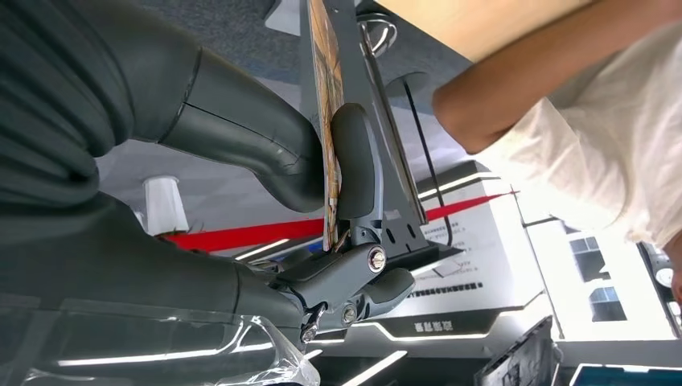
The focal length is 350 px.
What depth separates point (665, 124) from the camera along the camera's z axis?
0.484 m

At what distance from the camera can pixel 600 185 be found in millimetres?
494

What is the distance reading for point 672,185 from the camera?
52.1 centimetres

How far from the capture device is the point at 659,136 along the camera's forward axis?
49.0 centimetres

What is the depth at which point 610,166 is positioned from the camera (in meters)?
0.493

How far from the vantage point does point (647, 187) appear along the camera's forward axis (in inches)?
20.36

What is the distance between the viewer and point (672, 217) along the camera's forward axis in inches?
21.32
